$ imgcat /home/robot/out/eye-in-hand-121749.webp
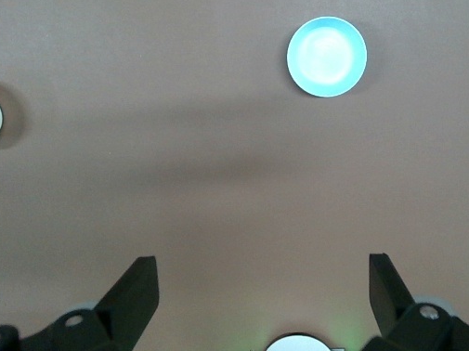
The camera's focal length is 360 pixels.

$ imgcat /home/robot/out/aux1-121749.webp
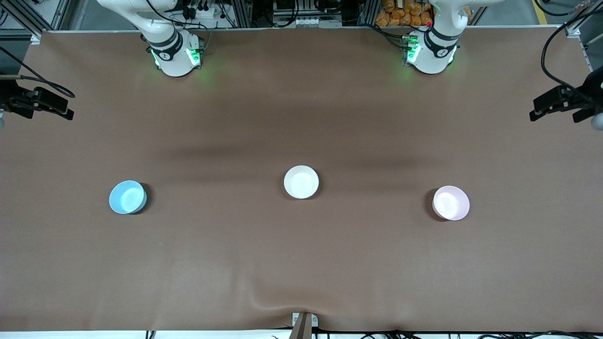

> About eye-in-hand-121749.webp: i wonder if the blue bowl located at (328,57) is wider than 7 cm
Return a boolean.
True
